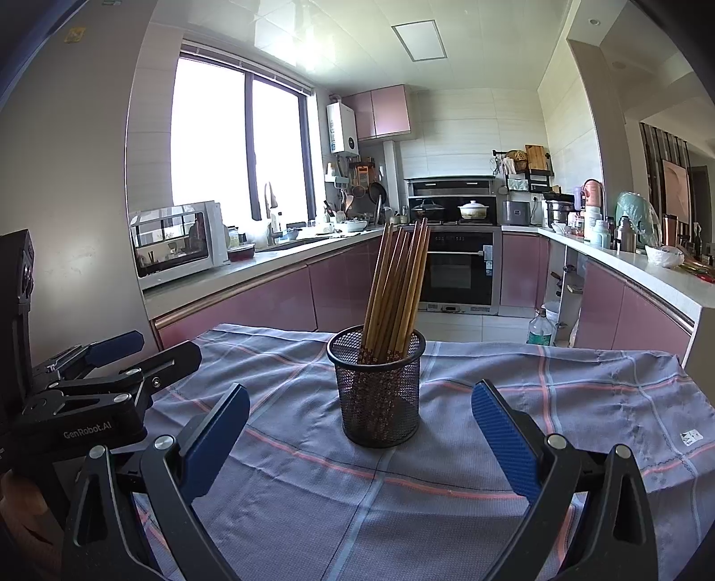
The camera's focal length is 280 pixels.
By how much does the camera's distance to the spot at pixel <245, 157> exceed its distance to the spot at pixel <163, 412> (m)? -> 1.28 metres
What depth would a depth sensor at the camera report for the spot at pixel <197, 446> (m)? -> 0.07 metres
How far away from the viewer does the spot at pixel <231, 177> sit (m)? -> 1.49 metres
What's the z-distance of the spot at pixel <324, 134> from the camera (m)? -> 2.18 metres
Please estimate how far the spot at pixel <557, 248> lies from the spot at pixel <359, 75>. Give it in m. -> 2.23 metres
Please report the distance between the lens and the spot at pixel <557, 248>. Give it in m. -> 1.46 metres
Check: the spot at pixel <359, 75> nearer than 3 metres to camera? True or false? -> True
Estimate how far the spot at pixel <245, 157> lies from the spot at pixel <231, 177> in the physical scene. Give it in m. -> 0.21 metres
